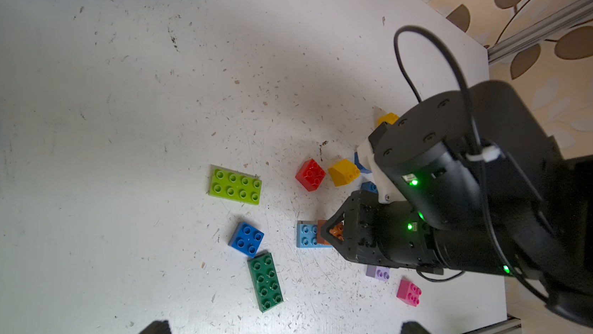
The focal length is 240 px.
The blue square lego brick at x=247, y=237 measures 0.035 meters across.
Along the camera's viewing axis, the blue square lego brick at x=247, y=237 is 0.289 meters out.
